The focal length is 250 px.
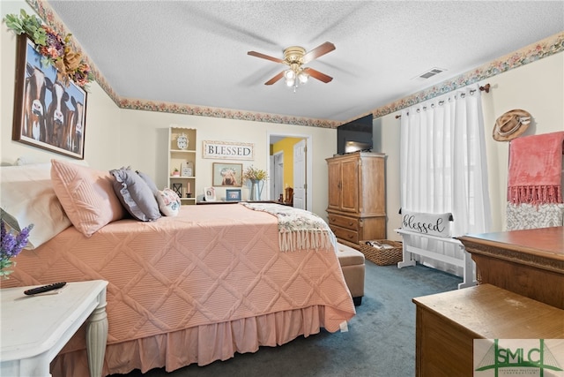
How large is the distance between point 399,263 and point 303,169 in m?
2.64

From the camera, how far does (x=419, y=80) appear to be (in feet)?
10.5

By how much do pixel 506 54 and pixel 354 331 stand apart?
313cm

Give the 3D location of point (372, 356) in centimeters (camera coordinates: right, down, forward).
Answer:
(58, 108, 159)

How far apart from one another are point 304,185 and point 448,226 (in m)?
2.77

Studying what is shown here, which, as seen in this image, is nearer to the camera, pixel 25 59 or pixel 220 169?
pixel 25 59

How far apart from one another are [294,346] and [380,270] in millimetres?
1975

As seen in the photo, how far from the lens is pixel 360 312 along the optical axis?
2.13 metres

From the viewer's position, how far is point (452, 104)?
3.07 m

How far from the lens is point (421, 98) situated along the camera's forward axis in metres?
3.55

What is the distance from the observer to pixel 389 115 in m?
4.15

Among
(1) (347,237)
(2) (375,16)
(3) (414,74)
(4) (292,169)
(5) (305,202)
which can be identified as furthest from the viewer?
(4) (292,169)

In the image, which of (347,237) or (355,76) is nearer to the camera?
(355,76)

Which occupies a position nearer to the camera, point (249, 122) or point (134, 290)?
point (134, 290)

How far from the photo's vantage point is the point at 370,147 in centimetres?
423

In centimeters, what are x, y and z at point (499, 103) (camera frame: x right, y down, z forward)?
(235, -92, 266)

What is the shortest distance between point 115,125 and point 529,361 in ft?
15.0

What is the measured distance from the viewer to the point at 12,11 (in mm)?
1499

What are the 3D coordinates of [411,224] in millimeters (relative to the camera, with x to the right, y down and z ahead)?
(1803, 505, 3432)

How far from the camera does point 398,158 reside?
3975mm

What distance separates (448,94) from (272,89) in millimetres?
2279

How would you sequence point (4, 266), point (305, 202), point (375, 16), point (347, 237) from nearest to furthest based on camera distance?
point (4, 266)
point (375, 16)
point (347, 237)
point (305, 202)

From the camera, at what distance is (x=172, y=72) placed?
2982 mm
